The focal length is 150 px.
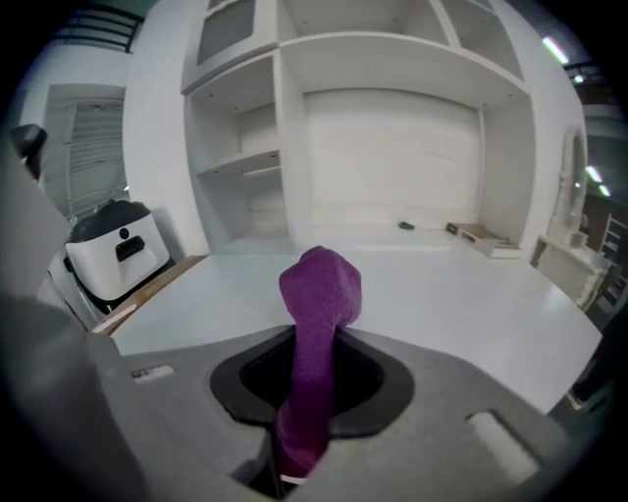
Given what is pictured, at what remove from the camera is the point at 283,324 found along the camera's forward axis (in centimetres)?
18.5

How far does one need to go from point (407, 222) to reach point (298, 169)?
41.3 centimetres

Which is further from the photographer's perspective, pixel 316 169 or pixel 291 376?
pixel 316 169

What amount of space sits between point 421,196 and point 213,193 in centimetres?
69.0

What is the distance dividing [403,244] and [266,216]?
0.492 m

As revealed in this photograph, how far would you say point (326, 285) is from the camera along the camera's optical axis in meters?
0.103

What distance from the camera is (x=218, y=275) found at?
0.994 ft

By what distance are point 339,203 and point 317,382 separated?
51.9cm

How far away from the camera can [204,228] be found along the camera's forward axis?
1.236ft

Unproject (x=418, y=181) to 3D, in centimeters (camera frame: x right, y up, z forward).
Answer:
(35.8, 24.4, 43.4)

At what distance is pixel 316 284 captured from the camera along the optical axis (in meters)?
0.103

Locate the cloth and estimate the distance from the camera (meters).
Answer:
(321, 285), 0.103 meters

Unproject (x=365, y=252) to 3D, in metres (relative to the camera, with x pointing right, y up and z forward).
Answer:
(0.118, -0.003, 0.347)

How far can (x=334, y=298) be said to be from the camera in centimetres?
10.0

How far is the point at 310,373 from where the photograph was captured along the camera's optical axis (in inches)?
3.08

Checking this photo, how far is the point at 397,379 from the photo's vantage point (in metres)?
0.042

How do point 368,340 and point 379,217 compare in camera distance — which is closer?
point 368,340

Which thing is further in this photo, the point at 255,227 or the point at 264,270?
the point at 255,227
